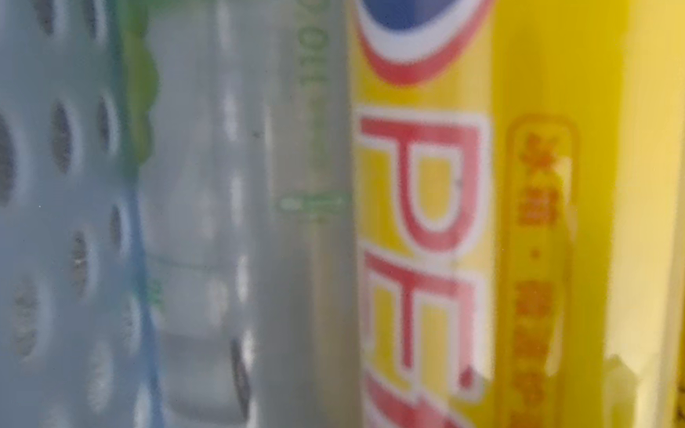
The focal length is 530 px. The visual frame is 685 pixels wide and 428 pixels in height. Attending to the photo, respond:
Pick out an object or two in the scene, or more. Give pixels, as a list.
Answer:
- clear green-printed roll (241,161)

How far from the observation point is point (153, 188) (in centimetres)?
9.2

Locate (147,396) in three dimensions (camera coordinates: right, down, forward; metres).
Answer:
(-0.031, 0.030, 0.104)

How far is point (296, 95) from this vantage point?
0.278ft

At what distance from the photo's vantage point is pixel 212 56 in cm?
8.4

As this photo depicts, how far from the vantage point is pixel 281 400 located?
0.097 metres

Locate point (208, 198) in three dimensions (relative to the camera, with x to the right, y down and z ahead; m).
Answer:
(-0.019, -0.002, 0.089)

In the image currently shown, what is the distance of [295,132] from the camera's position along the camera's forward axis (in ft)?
0.283

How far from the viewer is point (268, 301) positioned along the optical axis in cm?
9.2

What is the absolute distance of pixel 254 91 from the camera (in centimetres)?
8.5

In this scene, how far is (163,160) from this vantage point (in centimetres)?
9.0
